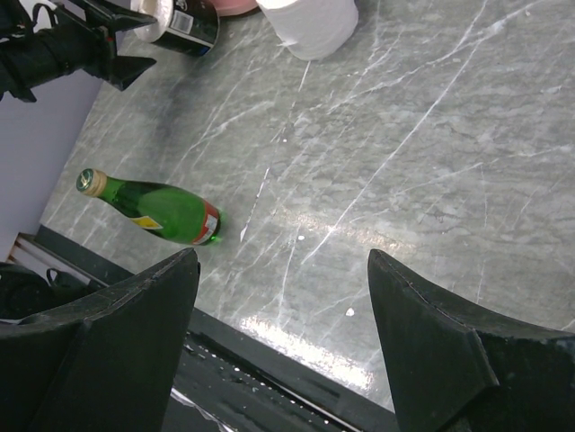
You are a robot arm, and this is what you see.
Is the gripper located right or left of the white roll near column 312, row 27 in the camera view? Left
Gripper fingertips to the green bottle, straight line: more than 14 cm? Yes
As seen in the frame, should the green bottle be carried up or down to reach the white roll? Up
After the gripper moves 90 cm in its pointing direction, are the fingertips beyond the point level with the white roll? Yes
